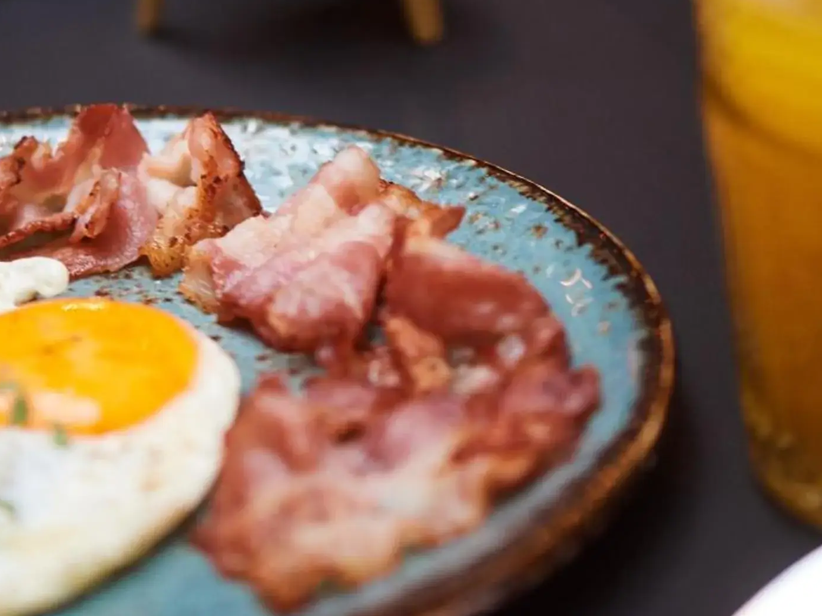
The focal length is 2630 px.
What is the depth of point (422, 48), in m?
0.580
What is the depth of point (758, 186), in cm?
40.5
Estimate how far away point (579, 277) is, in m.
0.451
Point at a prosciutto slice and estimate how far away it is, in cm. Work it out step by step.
Position in the image: (312, 257)
Opposite edges: (216, 314), (457, 208)
Apparent size = √((457 − 216)² + (314 − 208)²) = 263 px
Real size ≈ 4.6 cm
Distance = focal length × real size ÷ apparent size = 2630 × 4.6 ÷ 263 = 46.0 cm
